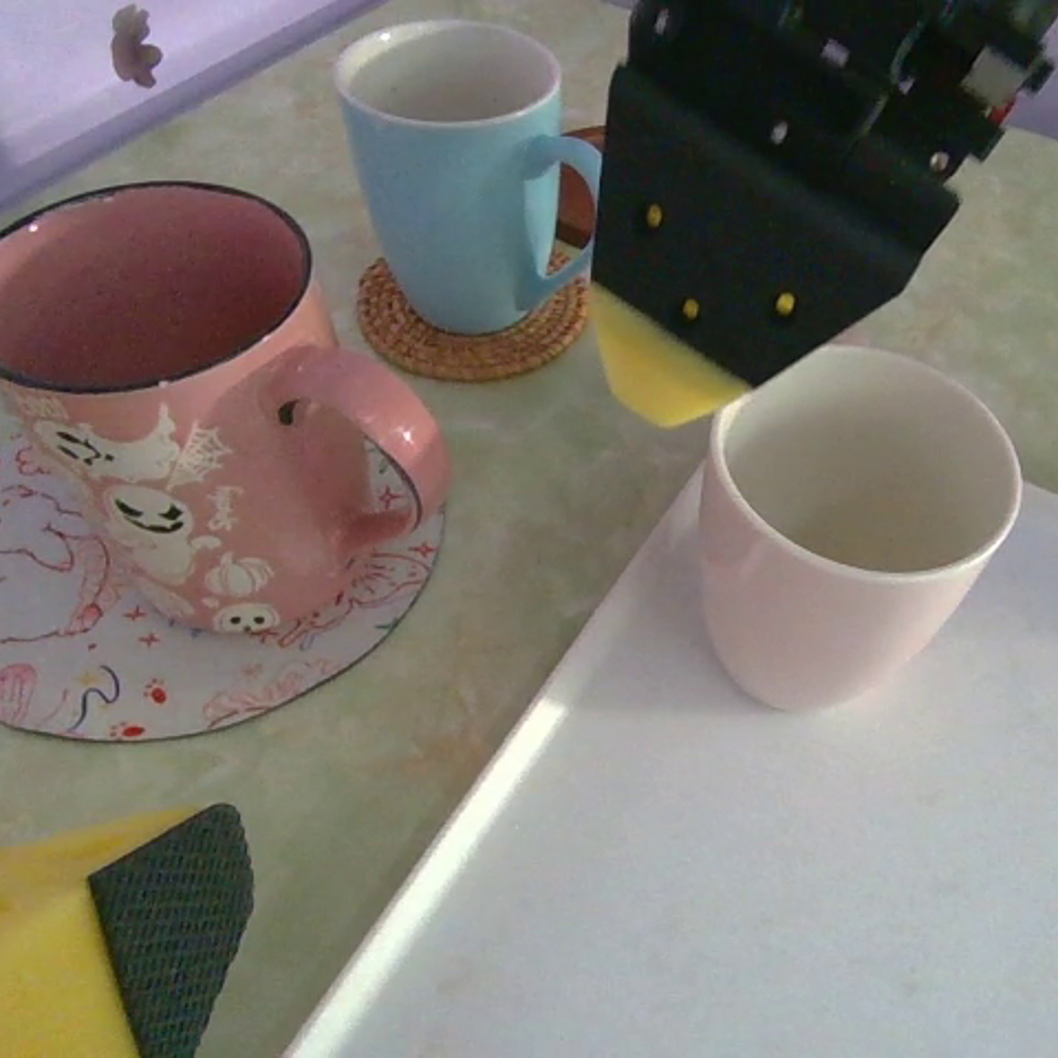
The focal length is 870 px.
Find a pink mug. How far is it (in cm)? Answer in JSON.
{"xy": [146, 320], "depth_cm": 26.5}
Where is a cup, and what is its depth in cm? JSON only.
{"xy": [860, 483], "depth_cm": 28.1}
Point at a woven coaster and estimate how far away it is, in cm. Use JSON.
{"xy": [400, 336], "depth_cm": 38.6}
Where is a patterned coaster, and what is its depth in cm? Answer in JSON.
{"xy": [58, 651], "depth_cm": 28.6}
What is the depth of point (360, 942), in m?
0.241
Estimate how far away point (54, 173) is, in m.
0.471
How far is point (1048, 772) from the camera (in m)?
0.284
